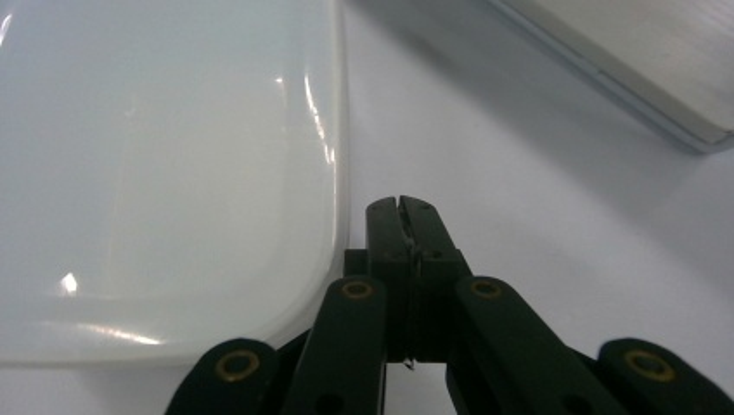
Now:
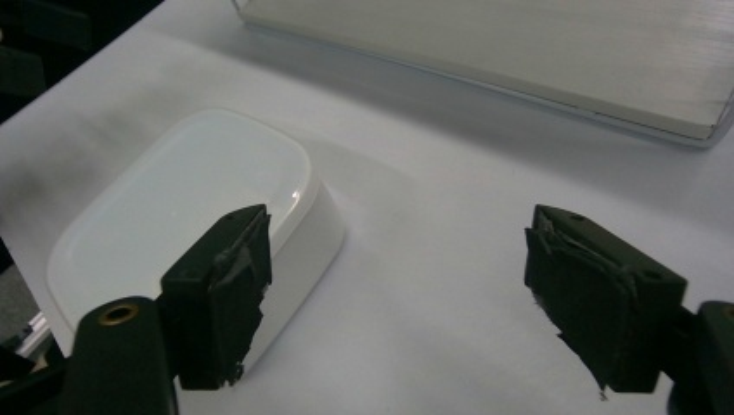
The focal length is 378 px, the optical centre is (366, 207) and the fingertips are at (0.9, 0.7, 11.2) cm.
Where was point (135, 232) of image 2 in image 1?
out of view
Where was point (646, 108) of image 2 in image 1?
[664, 84]
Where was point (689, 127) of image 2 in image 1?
[702, 124]
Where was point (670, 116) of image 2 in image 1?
[687, 104]
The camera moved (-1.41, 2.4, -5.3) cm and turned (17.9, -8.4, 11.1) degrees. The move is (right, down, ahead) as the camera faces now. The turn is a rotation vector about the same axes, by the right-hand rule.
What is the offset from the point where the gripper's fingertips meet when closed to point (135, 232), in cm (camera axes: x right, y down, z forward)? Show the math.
In image 1: out of view, so can't triangulate
Depth by eye ≈ 18.0 cm
Right of the camera = (x - centre x) * depth / focal length = (135 - 366) * 18.0 / 378 = -11.0 cm
Down from the camera = (y - centre y) * depth / focal length = (232 - 207) * 18.0 / 378 = 1.2 cm
From the fingertips = (right, down, depth) - fingertips = (-11.0, 1.2, 18.0) - (0.9, 0.7, 11.2) = (-11.9, 0.5, 6.8) cm
Would the fingertips close on that exact spot? no
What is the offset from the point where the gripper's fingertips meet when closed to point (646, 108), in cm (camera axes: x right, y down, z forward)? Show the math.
In image 1: (664, 84)
Lens distortion: small
With the camera's turn undone = (664, 84) rotated by (-17.9, 8.4, -11.1) degrees = (716, 136)
Disparity in x = 716 - 646 = 70 px
Pixels from centre = 716 - 366 = 350 px
Depth = (focal length * move right - pixels from centre * move ahead) / disparity = (378 * (-1.41) - 350 * (-5.3)) / 70 = (-532.98 - (-1855)) / 70 = 1322.02 / 70 = 18.9 cm
Right of the camera ≈ 14.2 cm
Down from the camera ≈ -5.0 cm
From the fingertips = (right, down, depth) - fingertips = (14.2, -5.0, 18.9) - (0.9, 0.7, 11.2) = (13.3, -5.7, 7.7) cm
Would the fingertips close on that exact spot? no
